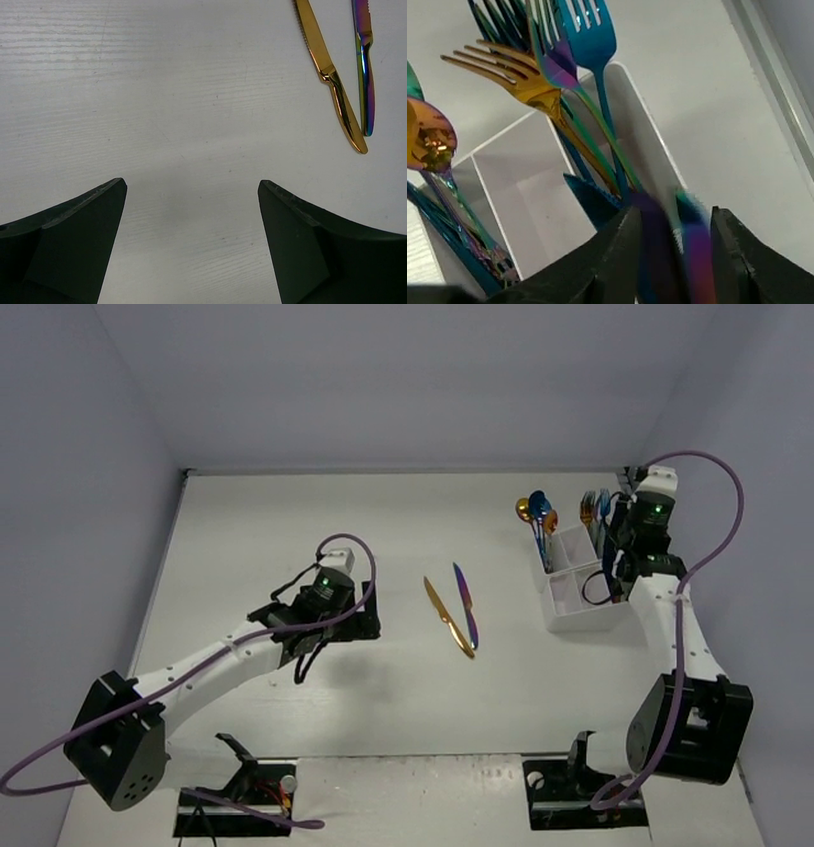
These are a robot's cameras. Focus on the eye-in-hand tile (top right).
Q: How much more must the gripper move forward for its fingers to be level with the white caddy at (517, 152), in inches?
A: 3.8
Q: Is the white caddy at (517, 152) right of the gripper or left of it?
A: left
